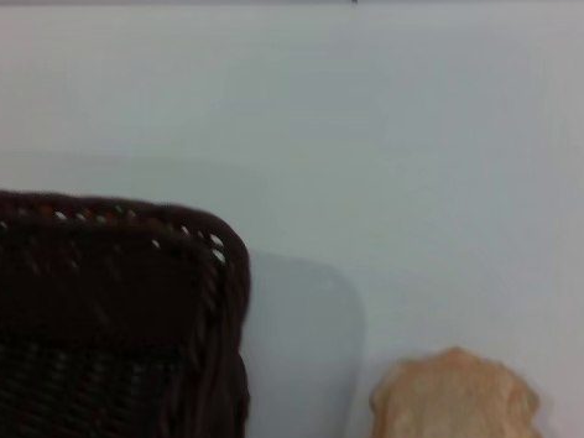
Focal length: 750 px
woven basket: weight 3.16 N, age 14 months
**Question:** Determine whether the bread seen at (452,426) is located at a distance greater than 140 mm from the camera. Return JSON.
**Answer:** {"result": true}

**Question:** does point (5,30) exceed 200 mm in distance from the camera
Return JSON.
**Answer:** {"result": true}

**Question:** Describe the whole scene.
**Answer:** The corner of a dark woven basket comes in at the lower left, casting a soft shadow on a pale, smooth surface. A light brown object with an uneven edge is partly in view at the bottom right. The rest of the surface is mostly empty, and the picture is a little blurry.

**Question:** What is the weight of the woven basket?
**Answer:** The woven basket's weight is 3.16 N.

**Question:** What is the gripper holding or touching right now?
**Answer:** No gripper can be seen in the photo, and nothing in view is clearly being held.

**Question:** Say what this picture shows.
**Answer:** A dark brown woven basket and a tan, lumpy object are on a plain pale surface.

